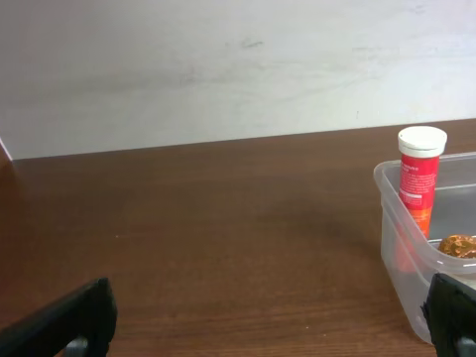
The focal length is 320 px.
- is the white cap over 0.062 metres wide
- no
